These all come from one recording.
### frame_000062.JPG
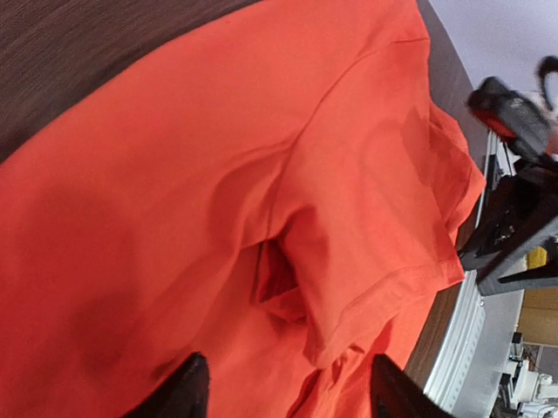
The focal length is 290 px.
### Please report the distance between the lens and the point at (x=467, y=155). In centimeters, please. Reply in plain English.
Relative to the camera, the point at (x=467, y=155) sits at a depth of 23.0 cm.

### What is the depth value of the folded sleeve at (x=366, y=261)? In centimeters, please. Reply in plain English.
From where the picture was taken, the folded sleeve at (x=366, y=261) is about 13.8 cm away.

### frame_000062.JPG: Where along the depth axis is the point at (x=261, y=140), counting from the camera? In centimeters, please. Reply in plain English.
The point at (x=261, y=140) sits 11.6 cm from the camera.

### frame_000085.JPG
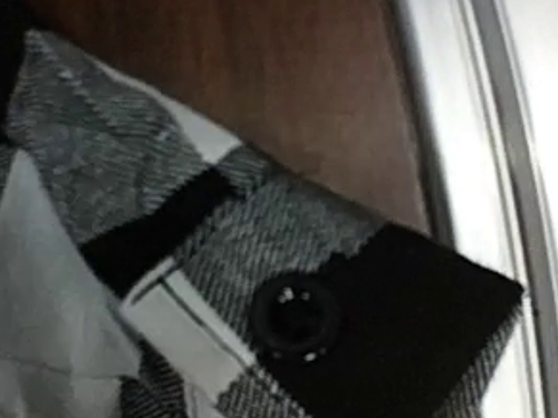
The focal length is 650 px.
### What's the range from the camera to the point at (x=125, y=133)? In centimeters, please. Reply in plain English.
From where the picture was taken, the point at (x=125, y=133) is about 9.9 cm away.

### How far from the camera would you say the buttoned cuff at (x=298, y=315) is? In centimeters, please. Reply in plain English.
The buttoned cuff at (x=298, y=315) appears at a camera distance of 8.4 cm.

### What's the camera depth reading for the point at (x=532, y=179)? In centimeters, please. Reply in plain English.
The point at (x=532, y=179) appears at a camera distance of 11.2 cm.

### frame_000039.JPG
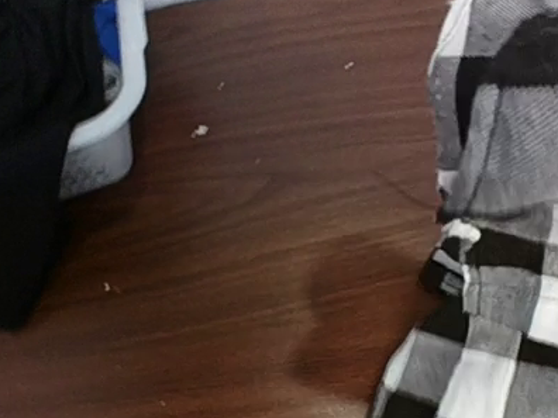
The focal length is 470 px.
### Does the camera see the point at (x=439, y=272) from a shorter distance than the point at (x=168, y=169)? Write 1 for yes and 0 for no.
1

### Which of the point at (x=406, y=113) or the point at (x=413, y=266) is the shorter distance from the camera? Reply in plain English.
Measured from the camera, the closer of the point at (x=406, y=113) and the point at (x=413, y=266) is the point at (x=413, y=266).

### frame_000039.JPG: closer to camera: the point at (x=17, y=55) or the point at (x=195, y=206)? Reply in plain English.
When the point at (x=17, y=55) and the point at (x=195, y=206) are compared by distance to the camera, the closer is the point at (x=17, y=55).

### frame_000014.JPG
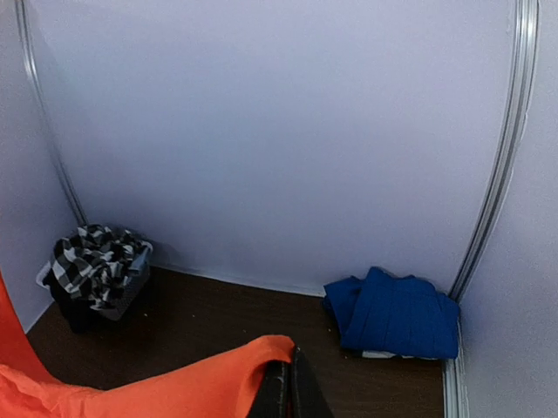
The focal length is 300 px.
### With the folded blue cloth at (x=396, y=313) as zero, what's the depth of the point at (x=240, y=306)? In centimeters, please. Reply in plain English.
Along the optical axis, the point at (x=240, y=306) is offset behind the folded blue cloth at (x=396, y=313) by 14.7 cm.

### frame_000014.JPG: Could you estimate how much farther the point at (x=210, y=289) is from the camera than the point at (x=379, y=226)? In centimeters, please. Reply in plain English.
The additional distance from the camera to the point at (x=210, y=289), beyond the point at (x=379, y=226), is 15.1 cm.

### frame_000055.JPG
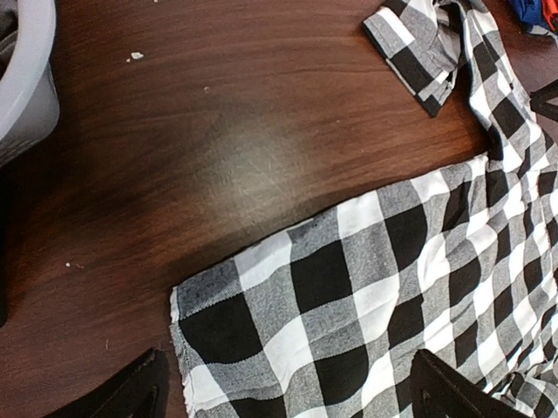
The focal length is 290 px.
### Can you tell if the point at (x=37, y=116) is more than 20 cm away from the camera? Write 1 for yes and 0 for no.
0

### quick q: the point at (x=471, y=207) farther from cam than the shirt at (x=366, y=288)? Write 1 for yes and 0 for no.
1

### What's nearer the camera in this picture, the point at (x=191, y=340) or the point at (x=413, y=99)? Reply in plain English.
Depth-wise, of the point at (x=191, y=340) and the point at (x=413, y=99), the nearer is the point at (x=191, y=340).

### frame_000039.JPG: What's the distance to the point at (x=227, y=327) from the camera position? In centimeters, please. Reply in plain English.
Relative to the camera, the point at (x=227, y=327) sits at a depth of 30.1 cm.

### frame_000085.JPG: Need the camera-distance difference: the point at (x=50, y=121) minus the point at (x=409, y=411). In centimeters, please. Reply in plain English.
Depth-wise, the point at (x=50, y=121) exceeds the point at (x=409, y=411) by 2.6 cm.

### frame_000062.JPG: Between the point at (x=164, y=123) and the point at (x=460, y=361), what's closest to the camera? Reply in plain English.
Checking the point at (x=164, y=123) against the point at (x=460, y=361), the one with less depth is the point at (x=164, y=123).

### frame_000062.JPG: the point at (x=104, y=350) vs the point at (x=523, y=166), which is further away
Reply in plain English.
Between the point at (x=104, y=350) and the point at (x=523, y=166), the one lying at greater depth is the point at (x=523, y=166).

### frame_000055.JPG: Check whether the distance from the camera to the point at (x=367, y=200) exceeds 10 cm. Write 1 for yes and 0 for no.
1

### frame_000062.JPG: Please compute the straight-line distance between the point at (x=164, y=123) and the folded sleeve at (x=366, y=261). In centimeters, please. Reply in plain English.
As the crow flies, the point at (x=164, y=123) to the folded sleeve at (x=366, y=261) is 10.8 cm.

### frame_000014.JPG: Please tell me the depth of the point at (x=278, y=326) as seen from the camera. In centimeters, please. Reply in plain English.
The point at (x=278, y=326) lies at roughly 65.8 cm from the camera.

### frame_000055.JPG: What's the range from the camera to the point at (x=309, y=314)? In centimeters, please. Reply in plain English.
Looking through the camera, the point at (x=309, y=314) is about 19.1 cm away.

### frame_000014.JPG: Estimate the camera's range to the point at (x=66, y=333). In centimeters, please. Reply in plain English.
The distance between the lens and the point at (x=66, y=333) is 61.8 cm.

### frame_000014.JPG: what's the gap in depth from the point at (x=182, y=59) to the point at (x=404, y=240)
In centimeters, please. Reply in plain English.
The depth of the point at (x=404, y=240) exceeds that of the point at (x=182, y=59) by 9.4 cm.

